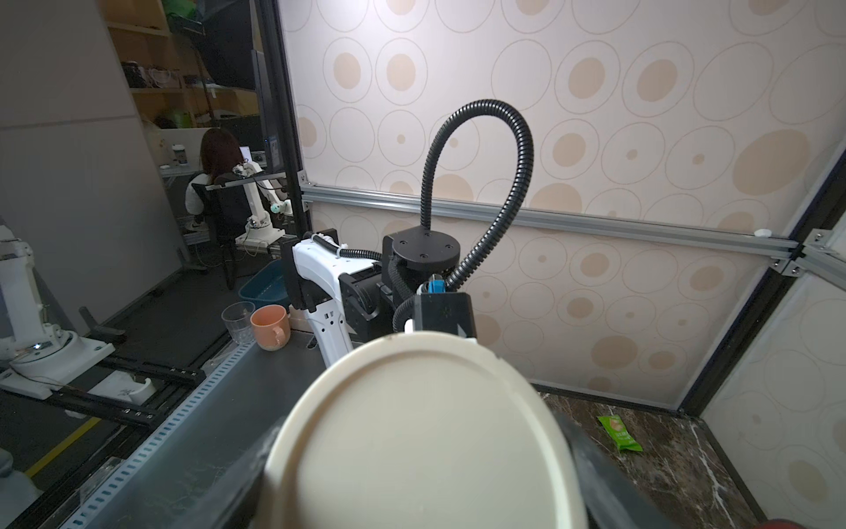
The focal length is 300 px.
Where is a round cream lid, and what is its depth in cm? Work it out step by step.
Position in the image: (421, 437)
Endpoints: (281, 430), (559, 430)
Apparent span = 559 − 281 = 278 px
Actual span ≈ 7.2 cm
Depth = focal length × actual span / apparent span = 300 × 7.2 / 278 = 7.8 cm
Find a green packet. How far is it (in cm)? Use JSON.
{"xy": [612, 423], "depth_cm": 68.7}
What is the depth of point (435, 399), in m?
0.08
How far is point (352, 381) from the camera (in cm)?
8.3
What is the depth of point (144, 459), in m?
0.59
